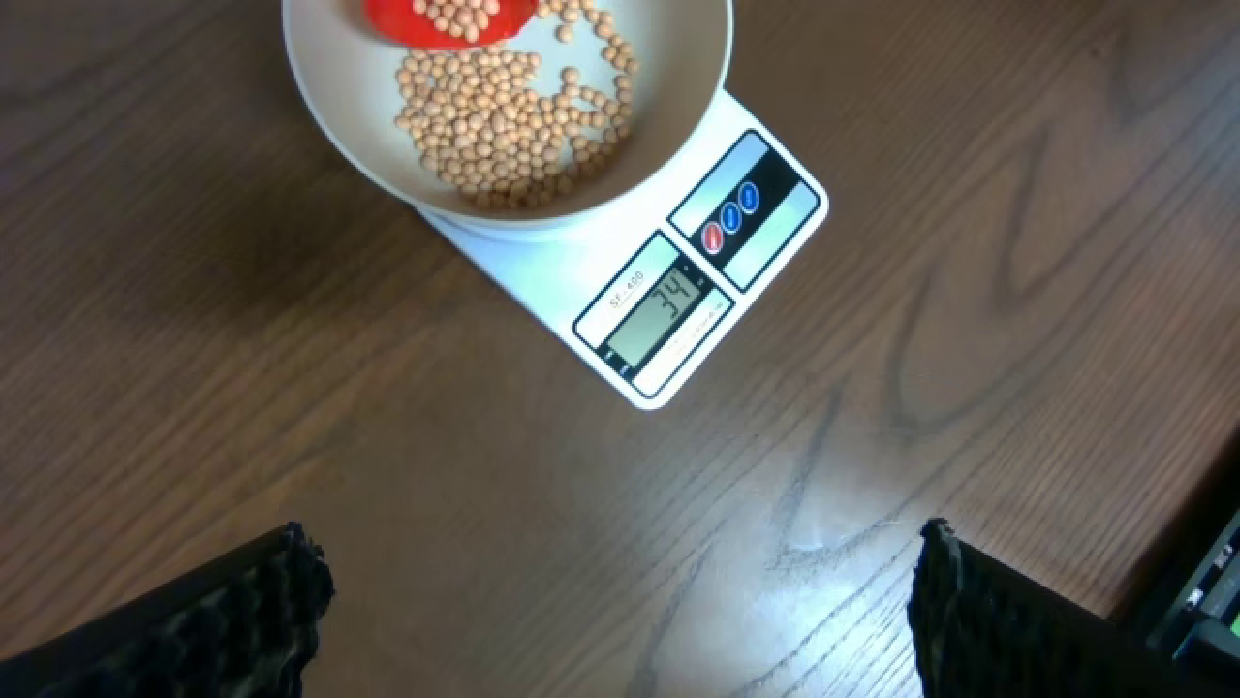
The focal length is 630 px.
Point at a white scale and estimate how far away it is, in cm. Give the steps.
Location: (640, 289)
Edges: (538, 317), (734, 97)
Apparent span = sqrt((734 - 538)**2 + (317 - 97)**2) = 295 px
Actual span ~ 15.2 cm
Distance = focal length * actual span / apparent span = 630 * 15.2 / 295 = 32.5 cm
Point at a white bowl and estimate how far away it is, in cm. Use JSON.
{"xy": [679, 30], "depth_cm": 27.7}
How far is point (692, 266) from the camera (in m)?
0.320
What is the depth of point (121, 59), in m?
0.320
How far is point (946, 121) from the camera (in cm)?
35.7
